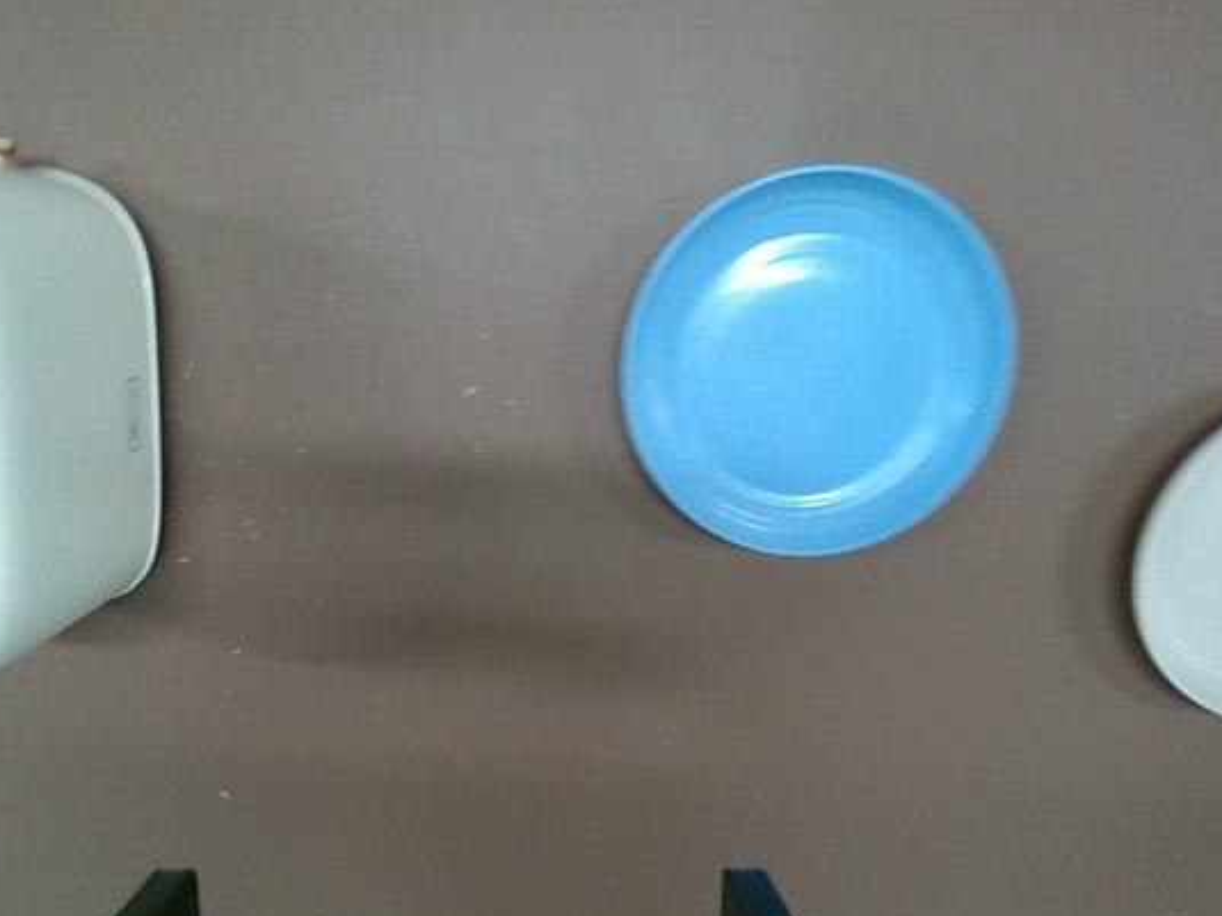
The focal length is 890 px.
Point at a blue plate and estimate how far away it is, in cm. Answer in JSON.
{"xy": [823, 357], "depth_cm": 46.7}
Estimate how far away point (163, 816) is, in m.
0.574
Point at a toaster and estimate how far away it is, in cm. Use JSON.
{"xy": [33, 432], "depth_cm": 36.9}
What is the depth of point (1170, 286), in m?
0.457
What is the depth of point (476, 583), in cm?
51.9
